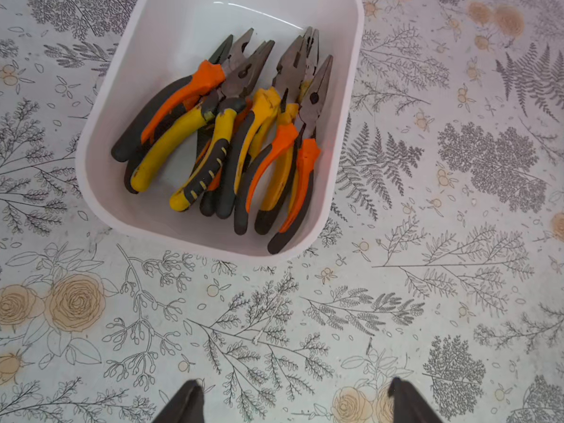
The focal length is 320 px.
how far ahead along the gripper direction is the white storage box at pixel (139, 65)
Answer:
8 inches more.
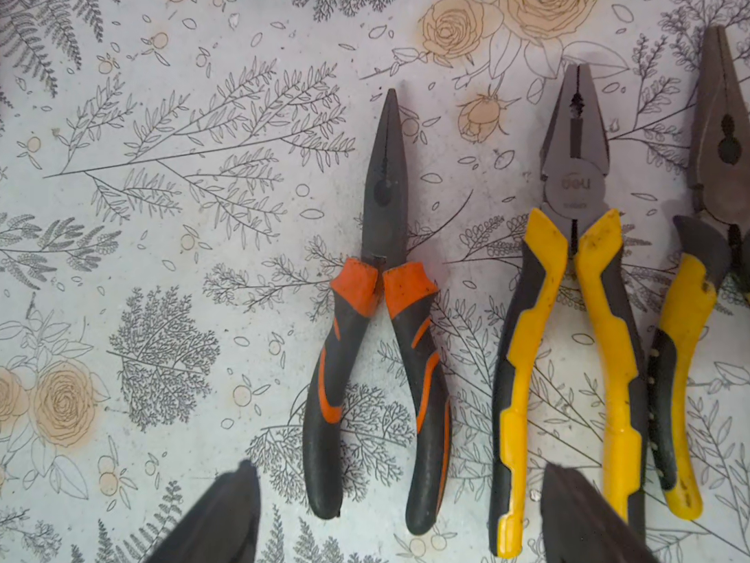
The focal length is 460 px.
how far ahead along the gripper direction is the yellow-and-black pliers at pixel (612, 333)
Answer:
3 inches more.
